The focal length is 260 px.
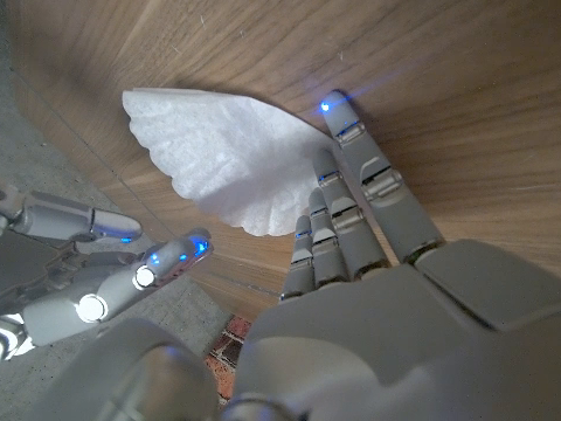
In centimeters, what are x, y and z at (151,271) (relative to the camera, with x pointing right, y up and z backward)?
(-7.6, -3.3, -15.3)

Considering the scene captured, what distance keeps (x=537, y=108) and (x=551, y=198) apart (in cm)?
4.1

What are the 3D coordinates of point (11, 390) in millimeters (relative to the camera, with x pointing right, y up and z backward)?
(-579, -355, -551)

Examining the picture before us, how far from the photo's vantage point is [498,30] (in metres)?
0.092

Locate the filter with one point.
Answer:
(229, 153)

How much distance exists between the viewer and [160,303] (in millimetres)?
792

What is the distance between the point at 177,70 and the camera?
0.184 meters

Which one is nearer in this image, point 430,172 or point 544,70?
point 544,70

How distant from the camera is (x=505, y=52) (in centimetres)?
9.4

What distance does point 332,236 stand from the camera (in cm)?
10.9

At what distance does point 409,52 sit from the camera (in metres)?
0.108

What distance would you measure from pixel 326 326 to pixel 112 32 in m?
0.236

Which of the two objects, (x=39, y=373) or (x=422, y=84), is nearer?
(x=422, y=84)

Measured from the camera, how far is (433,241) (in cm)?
7.7

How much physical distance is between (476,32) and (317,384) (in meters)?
0.118

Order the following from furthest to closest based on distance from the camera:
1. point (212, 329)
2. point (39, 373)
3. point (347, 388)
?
point (212, 329) → point (39, 373) → point (347, 388)

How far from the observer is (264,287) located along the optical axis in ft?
1.217

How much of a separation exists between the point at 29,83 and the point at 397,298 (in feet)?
1.532
